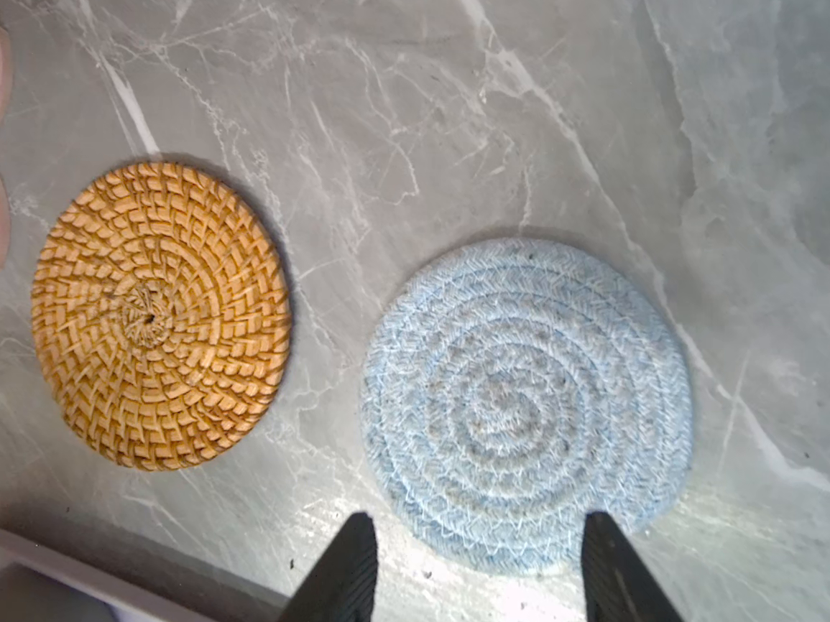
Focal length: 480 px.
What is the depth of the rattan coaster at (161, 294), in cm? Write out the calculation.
Real span ≈ 10.7 cm
Edge pixels: (117, 170), (203, 461)
Span in pixels = sqrt((203 - 117)^2 + (461 - 170)^2) = 303 px
Depth = focal length * real span / span in pixels = 480 * 10.7 / 303 = 17.0 cm
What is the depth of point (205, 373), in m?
0.179
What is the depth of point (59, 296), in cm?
18.9
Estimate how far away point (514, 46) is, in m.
0.162
